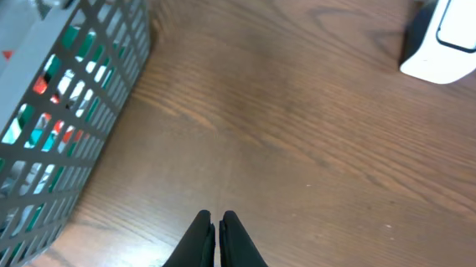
Query: To have my jaws aim straight at the grey plastic lattice basket @ (3, 233), which way in my camera view: up or down?
Result: down
Query: if the hand moves 0.054 m straight ahead, does it still fall short of the grey plastic lattice basket @ (3, 233)
Reply YES or NO.
Result: YES
Query: is the grey plastic lattice basket @ (3, 233) on the gripper's right side
Reply YES or NO.
Result: NO
